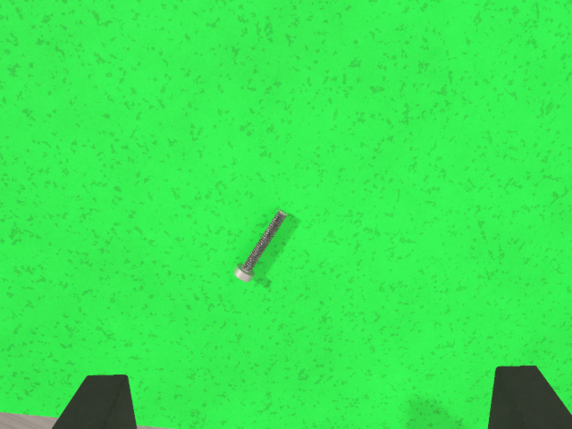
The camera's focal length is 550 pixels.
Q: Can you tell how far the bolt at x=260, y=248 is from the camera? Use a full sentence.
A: The camera sees the bolt at x=260, y=248 at a depth of 7.8 in.
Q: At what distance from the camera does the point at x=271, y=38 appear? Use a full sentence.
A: From where the picture was taken, the point at x=271, y=38 is about 7.0 in away.
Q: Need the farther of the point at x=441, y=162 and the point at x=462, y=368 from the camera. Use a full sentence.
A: For the point at x=441, y=162 versus the point at x=462, y=368, the deeper object is the point at x=462, y=368.
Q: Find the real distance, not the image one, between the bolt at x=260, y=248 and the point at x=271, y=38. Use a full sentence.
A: The distance from the bolt at x=260, y=248 to the point at x=271, y=38 is 2.8 in.
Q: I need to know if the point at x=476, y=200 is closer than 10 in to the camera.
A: yep
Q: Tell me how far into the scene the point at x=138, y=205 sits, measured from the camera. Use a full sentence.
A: The estimated depth of the point at x=138, y=205 from the camera is 7.6 in.
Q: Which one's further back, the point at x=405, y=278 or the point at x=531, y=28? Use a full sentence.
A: Between the point at x=405, y=278 and the point at x=531, y=28, the one lying at greater depth is the point at x=405, y=278.
